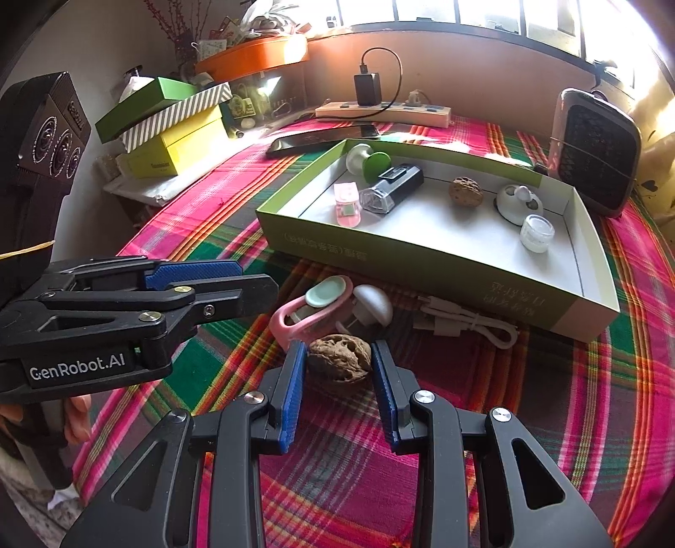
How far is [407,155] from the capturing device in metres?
0.223

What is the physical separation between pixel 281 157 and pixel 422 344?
0.999 feet

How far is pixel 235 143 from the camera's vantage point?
0.435 metres

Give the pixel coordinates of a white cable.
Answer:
(464, 323)

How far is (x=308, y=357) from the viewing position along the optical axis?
0.360 ft

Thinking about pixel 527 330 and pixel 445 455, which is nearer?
pixel 445 455

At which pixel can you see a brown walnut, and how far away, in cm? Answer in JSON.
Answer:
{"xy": [340, 357], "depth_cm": 10.3}

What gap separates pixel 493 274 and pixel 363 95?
437mm

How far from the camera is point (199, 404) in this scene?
12.2 centimetres

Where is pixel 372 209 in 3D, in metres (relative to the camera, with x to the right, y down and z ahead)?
(0.029, -0.058, 0.200)

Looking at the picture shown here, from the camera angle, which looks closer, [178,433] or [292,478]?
[178,433]

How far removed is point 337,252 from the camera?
0.511ft

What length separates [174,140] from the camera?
0.345 meters

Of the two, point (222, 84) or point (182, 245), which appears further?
point (222, 84)

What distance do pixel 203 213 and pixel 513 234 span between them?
30.5 cm

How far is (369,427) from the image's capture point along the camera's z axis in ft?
0.348

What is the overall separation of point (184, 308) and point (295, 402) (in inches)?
2.02

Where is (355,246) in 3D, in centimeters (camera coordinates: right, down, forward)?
(1.1, -2.0, 14.5)

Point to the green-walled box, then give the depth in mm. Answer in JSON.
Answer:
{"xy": [422, 257], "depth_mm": 126}

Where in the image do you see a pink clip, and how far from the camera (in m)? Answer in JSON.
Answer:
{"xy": [310, 308], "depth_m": 0.134}

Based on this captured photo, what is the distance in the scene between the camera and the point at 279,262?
0.185 m
